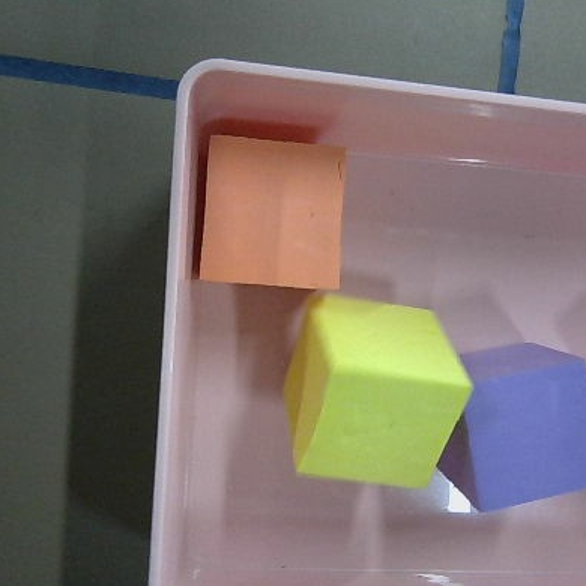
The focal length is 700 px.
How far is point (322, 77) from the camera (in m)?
0.26
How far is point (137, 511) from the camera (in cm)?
36.0
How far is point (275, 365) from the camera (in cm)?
36.6
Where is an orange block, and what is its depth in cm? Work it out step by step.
Location: (272, 193)
Edges: (268, 285), (279, 141)
Size in pixels = √((279 − 268)² + (285 − 141)²) = 144 px
Real size ≈ 6.3 cm
Depth = focal length × real size / size in pixels = 700 × 6.3 / 144 = 30.6 cm
